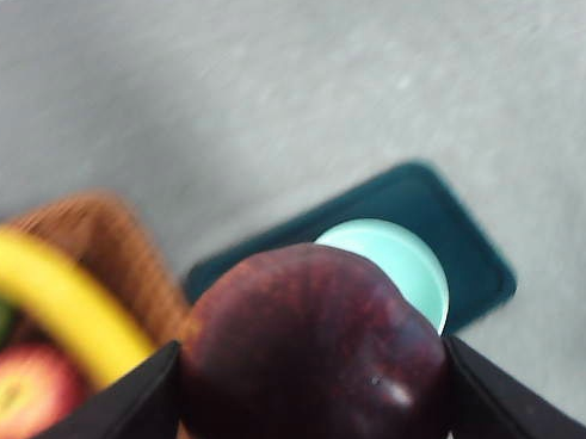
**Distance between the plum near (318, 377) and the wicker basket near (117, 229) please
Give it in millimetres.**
346 mm

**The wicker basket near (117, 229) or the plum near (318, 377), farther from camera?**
Looks like the wicker basket.

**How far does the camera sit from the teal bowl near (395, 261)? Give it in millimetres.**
Roughly 457 mm from the viewpoint.

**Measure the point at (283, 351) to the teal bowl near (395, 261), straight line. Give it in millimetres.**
Around 368 mm, point to point.

